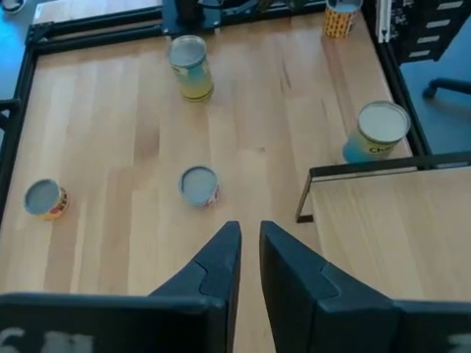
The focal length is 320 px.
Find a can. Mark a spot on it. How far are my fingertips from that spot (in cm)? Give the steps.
Where the fingertips would meet: pixel (248, 235), depth ≈ 11.0 cm
Can: pixel (188, 47), depth ≈ 53.9 cm
Forward = object depth − fingertip depth = 53.9 − 11.0 = 42.9 cm
Right of the fingertips ≈ -6.1 cm
Down from the fingertips ≈ -24.4 cm
Total distance = √(forward² + right² + down²) = √(42.9² + (-6.1)² + (-24.4)²) = 49.7 cm
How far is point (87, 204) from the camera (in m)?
0.555
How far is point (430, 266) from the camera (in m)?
0.314
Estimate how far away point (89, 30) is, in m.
0.726
